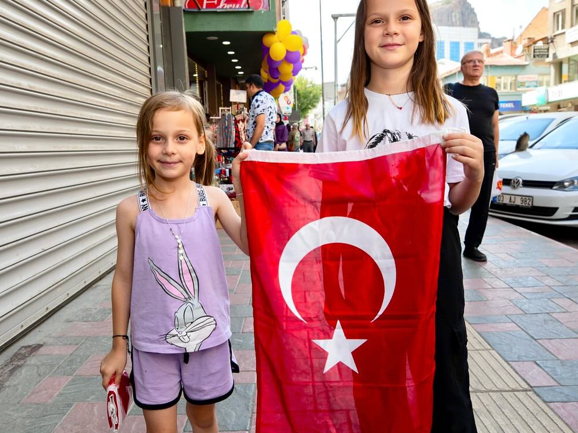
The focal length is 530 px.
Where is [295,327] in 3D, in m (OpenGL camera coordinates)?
(0.02, -0.35, -1.68)

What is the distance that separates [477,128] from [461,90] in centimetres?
47

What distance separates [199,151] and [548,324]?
3.15 meters

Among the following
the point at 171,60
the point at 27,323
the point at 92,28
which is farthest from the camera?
the point at 171,60

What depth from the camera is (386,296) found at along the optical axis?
5.43 ft

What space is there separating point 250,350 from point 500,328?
1.82 metres

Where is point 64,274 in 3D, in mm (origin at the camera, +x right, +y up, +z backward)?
(-1981, -509, -4645)

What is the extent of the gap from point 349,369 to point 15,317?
304cm

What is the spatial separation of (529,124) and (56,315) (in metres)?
9.15

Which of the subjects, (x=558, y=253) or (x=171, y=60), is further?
(x=171, y=60)

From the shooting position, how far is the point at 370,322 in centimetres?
167

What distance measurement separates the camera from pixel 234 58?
49.0ft

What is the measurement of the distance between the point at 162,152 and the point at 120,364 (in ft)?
2.34

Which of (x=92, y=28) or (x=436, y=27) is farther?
(x=92, y=28)

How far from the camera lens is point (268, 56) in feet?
39.5

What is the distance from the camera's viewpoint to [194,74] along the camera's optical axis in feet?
46.9

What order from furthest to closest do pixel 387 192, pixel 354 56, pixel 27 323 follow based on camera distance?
pixel 27 323, pixel 354 56, pixel 387 192

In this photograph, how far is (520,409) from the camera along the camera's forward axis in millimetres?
2724

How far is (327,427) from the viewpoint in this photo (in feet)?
5.51

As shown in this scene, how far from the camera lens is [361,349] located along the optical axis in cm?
167

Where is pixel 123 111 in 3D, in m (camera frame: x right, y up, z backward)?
(-2.02, 1.28, -6.40)

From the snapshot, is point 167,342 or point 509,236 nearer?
point 167,342

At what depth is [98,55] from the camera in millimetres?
5603
